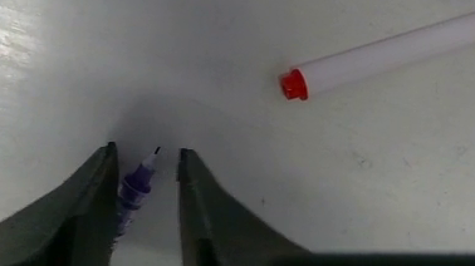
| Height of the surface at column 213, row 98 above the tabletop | 0.00 m |
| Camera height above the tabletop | 0.14 m |
